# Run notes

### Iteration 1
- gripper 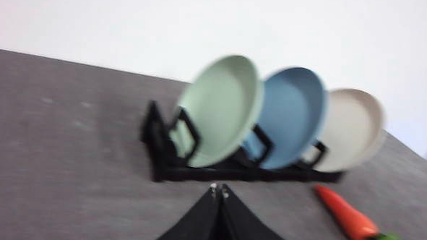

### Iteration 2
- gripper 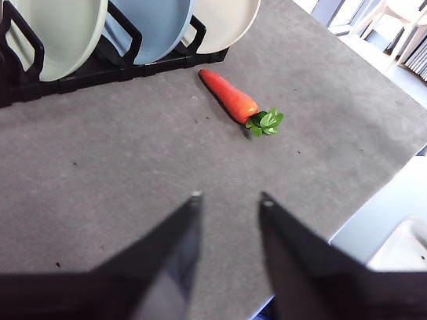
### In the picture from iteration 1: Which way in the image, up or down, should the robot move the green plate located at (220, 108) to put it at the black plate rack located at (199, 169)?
down

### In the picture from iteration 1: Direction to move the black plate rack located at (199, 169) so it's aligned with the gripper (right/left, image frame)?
right

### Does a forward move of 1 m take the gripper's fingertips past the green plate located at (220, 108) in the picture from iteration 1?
yep

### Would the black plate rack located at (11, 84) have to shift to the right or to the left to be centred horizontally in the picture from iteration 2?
right

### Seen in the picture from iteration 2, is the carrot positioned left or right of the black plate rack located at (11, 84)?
right

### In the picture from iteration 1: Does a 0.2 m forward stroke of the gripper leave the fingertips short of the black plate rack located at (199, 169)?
yep

